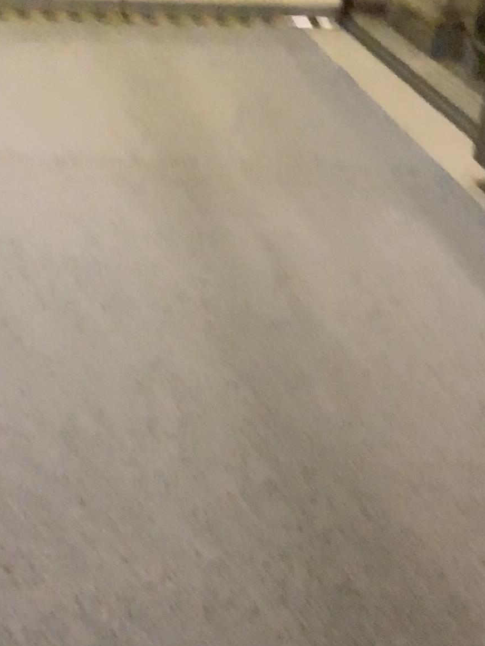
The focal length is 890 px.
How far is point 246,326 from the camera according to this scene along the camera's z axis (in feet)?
8.37

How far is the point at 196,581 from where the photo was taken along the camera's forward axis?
1.72 meters

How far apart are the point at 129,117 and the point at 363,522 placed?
8.57 ft

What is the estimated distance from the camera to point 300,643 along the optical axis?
1620 millimetres

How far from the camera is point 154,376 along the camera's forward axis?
7.57ft

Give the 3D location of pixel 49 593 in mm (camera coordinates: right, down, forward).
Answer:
(-364, 513, 1669)

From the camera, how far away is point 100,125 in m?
3.88

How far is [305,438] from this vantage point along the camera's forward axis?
2.13m

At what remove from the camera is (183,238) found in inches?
118

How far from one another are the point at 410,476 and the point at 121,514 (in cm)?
67

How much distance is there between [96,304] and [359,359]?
775mm

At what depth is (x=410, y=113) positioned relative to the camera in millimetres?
4368

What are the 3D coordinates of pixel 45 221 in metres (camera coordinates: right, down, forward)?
(-0.67, -0.34, 3.02)

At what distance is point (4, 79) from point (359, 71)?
1.93 m

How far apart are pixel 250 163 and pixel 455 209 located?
847 mm

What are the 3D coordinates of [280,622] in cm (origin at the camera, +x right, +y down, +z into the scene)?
(7, 56, 166)

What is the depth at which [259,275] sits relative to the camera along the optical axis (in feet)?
9.23
